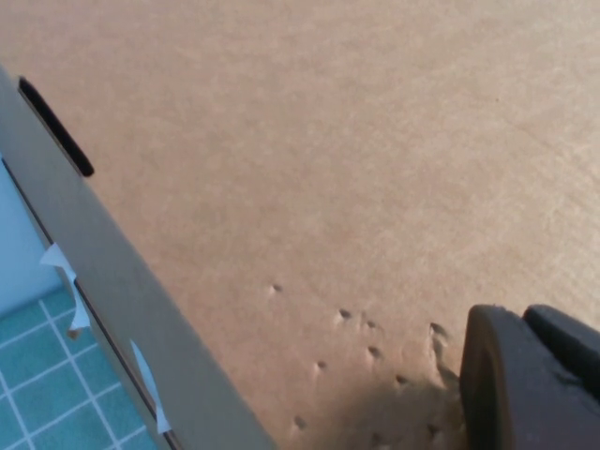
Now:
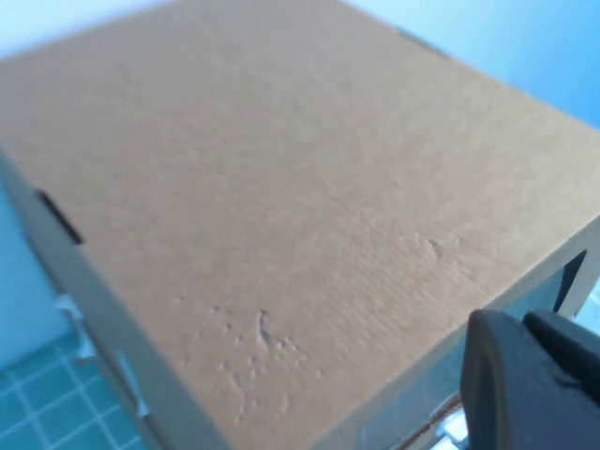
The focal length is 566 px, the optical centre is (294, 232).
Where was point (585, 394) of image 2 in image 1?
on the gripper
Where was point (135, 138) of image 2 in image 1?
[180, 7]
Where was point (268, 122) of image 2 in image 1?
out of view
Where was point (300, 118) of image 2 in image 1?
out of view
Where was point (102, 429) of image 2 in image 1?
[99, 416]
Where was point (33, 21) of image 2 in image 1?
out of view
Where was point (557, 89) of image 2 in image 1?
out of view
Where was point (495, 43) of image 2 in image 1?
out of view
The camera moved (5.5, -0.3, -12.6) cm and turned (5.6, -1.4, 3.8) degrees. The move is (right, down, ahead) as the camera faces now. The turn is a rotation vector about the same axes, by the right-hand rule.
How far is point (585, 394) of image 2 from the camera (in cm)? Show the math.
Same point in image 1: it moves with the camera, so can't triangulate
Depth: about 8.4 cm
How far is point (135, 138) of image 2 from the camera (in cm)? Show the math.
Same point in image 1: (180, 7)
Lens distortion: small
Without the rotation = (180, 7) rotated by (-5.6, 1.4, -3.8) degrees = (185, 77)
Shift in y = 77 - 138 = -61 px
Pixels from centre = 77 - 232 = -155 px
Depth = (focal length * move down - pixels from centre * move ahead) / shift = (566 * (-0.3) - (-155) * (-12.6)) / (-61) = (-169.8 - 1953) / (-61) = -2122.8 / (-61) = 34.8 cm
